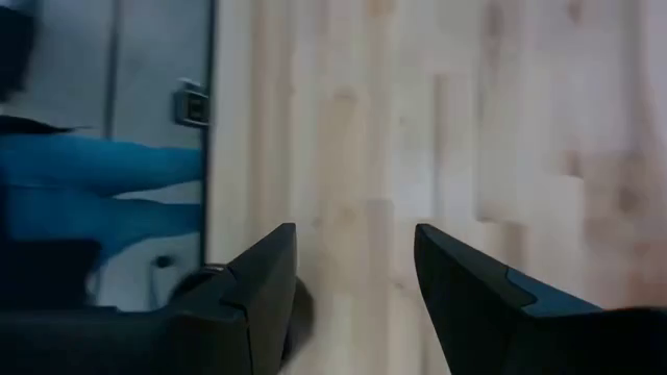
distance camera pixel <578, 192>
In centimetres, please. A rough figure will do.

Maybe 30 centimetres.

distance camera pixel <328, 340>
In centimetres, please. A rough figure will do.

Maybe 40 centimetres.

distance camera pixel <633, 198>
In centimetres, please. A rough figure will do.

Maybe 29 centimetres.

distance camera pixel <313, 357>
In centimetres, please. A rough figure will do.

Maybe 41 centimetres.

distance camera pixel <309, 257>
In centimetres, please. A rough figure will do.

Maybe 42 centimetres.

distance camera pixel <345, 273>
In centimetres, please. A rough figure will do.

Maybe 40 centimetres.

